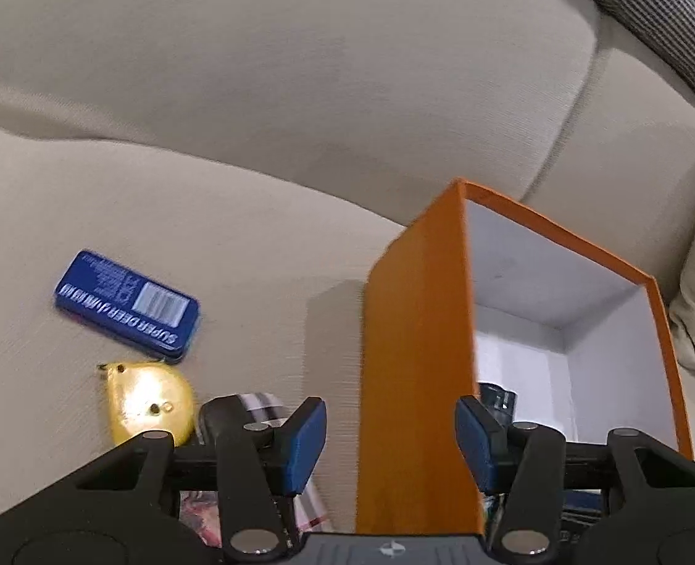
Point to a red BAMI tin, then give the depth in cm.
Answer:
Red BAMI tin not found
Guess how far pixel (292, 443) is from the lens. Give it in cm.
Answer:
10.0
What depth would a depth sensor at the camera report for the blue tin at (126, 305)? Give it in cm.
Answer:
24.6
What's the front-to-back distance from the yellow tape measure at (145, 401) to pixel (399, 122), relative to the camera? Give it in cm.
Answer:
15.9
